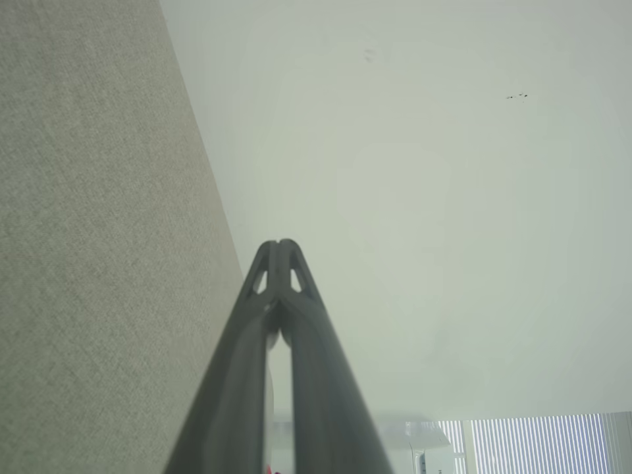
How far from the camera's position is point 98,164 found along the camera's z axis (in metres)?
0.196

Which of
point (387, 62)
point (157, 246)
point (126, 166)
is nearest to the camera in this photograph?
point (126, 166)

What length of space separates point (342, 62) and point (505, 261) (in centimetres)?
62.0

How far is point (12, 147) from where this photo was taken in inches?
5.46

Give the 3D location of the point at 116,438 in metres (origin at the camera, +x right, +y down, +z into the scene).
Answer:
(-0.128, 0.130, 0.200)

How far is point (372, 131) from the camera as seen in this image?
24.14 inches

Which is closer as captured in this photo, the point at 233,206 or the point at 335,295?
the point at 233,206

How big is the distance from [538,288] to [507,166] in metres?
0.379

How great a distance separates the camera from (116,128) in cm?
21.7

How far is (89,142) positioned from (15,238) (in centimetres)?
7.8

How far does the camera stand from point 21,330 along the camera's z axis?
0.461 ft

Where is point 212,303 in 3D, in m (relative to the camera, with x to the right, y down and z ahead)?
(-0.118, 0.075, 0.362)

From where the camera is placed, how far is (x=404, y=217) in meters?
0.729

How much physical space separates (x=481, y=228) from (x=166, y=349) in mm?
713

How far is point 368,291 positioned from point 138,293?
2.273ft

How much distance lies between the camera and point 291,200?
690mm

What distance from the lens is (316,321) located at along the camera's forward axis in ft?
0.248

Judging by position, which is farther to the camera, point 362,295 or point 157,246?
point 362,295

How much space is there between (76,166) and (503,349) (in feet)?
3.529

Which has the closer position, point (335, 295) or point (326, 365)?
point (326, 365)

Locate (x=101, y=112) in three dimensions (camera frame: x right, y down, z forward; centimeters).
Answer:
(-14.4, -8.3, 20.2)

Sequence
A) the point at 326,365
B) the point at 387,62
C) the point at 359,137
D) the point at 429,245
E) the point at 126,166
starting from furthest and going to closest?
the point at 429,245 > the point at 359,137 > the point at 387,62 > the point at 126,166 > the point at 326,365

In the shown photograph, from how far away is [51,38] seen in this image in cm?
16.4
